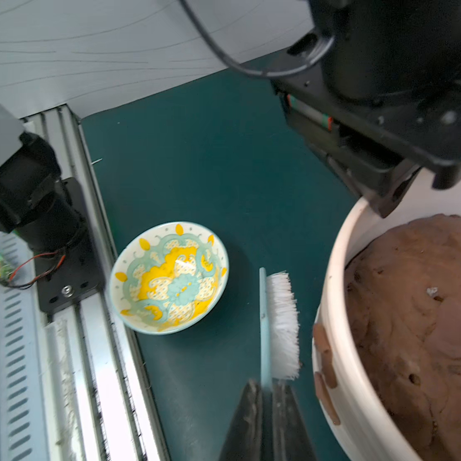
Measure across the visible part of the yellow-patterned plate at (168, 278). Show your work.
Physical size ~ 12.8 cm
Edge pixels: (116, 310), (222, 244)
Size in the image = sqrt((222 - 116)**2 + (310 - 244)**2) = 125 px
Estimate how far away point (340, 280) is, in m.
0.160
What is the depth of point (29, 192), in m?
0.281
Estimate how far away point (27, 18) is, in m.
0.452
